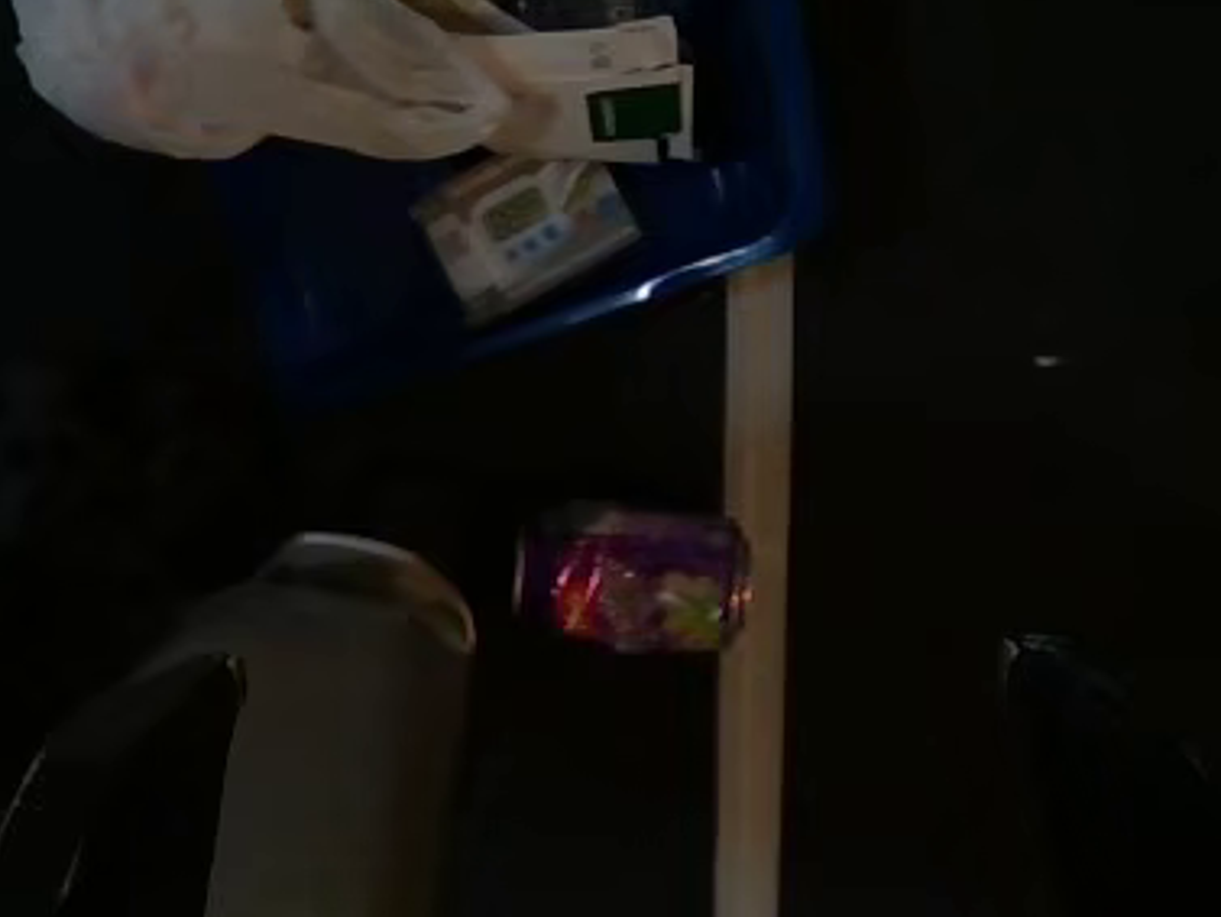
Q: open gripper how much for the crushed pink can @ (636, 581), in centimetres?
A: 6.7 cm
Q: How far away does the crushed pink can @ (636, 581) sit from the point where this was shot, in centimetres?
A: 58.3 cm
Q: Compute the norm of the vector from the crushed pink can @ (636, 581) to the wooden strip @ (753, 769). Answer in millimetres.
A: 132 mm
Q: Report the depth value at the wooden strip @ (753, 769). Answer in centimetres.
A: 64.1 cm
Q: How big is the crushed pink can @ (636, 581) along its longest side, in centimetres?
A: 10.6 cm
